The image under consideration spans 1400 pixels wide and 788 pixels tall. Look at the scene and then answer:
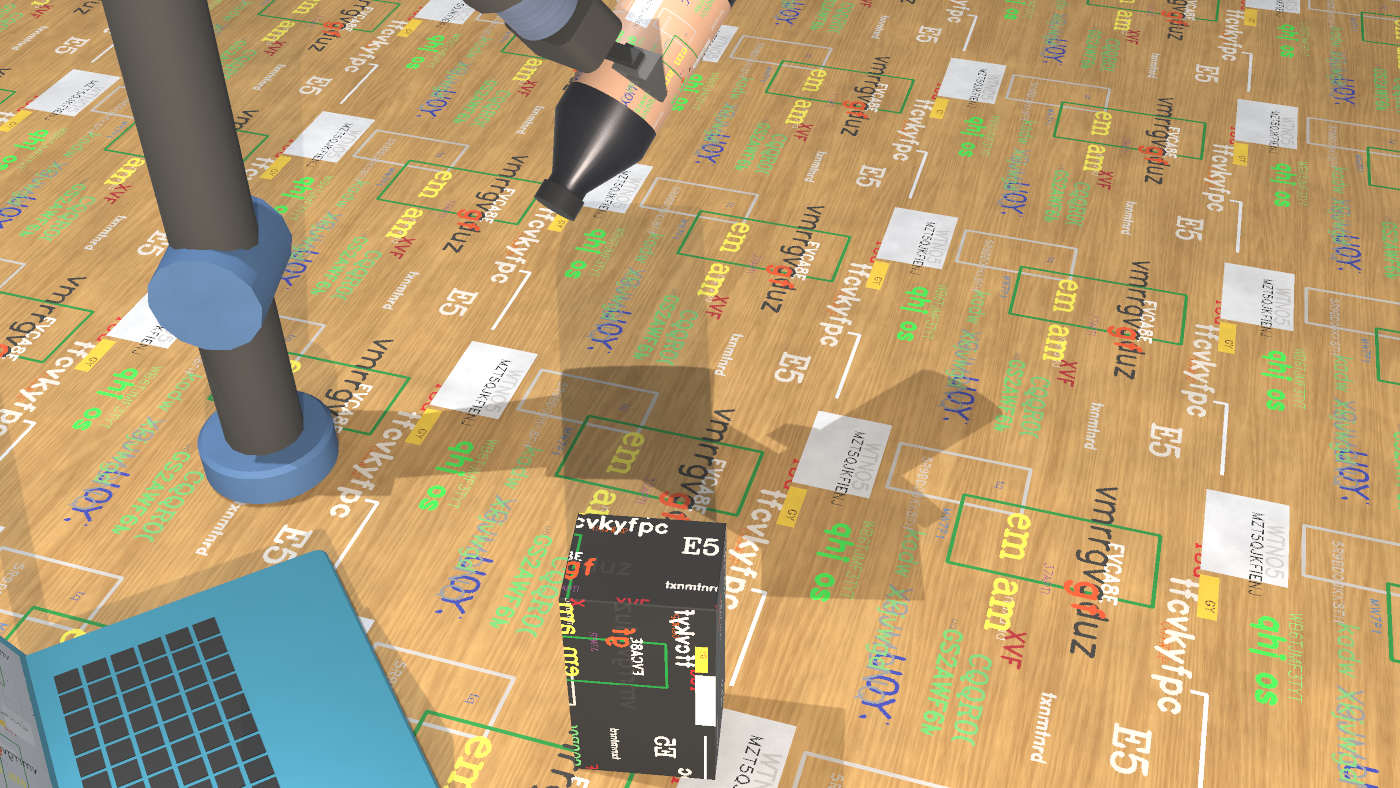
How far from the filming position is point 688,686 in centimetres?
91.1

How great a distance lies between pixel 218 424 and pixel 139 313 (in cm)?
22.8

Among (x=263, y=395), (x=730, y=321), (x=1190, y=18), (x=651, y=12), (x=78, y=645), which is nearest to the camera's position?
(x=651, y=12)

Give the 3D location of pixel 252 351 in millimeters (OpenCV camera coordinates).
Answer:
(-328, -31, 1093)

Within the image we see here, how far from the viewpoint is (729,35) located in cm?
173.7

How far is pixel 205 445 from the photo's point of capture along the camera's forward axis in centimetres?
116.5

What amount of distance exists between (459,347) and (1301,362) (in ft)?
2.401

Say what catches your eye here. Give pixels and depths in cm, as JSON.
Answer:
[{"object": "bottle", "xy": [619, 109], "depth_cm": 93.3}]

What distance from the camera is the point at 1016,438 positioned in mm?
1218

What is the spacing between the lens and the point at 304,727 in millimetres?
992

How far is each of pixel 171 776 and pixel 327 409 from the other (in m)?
0.336

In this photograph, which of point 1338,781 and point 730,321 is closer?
point 1338,781

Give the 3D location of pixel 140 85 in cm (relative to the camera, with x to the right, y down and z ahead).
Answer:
(-35.5, -19.6, 94.5)

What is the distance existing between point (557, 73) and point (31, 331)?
63.3 centimetres

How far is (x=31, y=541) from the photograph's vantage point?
1136mm

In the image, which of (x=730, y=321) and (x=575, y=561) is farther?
(x=730, y=321)

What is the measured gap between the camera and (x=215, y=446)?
3.818ft

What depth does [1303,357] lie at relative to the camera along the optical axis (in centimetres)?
129.4
